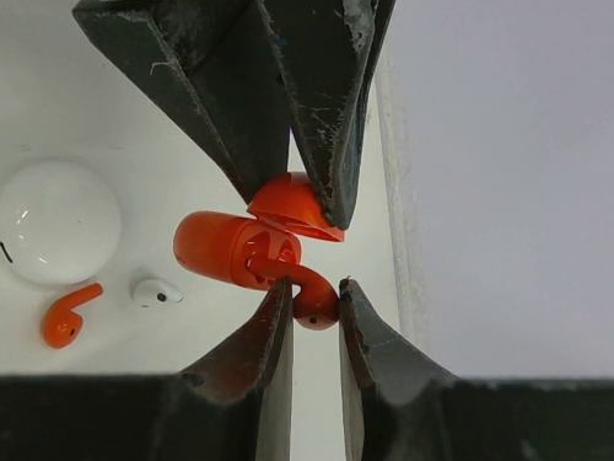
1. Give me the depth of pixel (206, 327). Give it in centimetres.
28.1 centimetres.
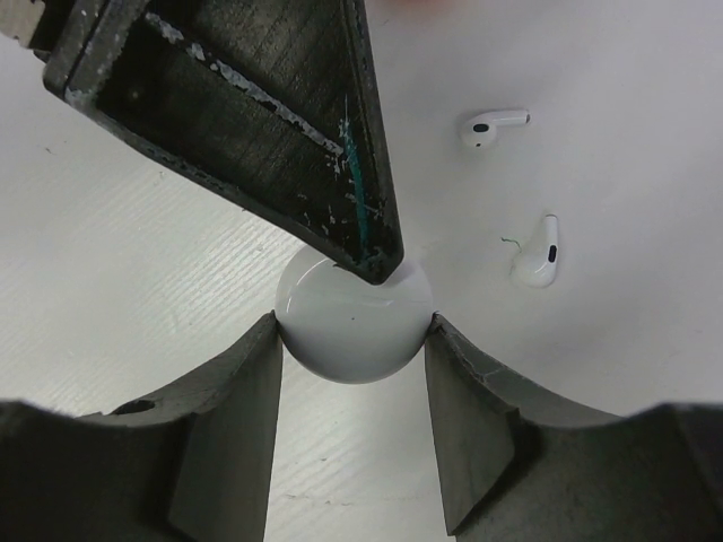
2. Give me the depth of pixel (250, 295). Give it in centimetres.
21.9 centimetres.
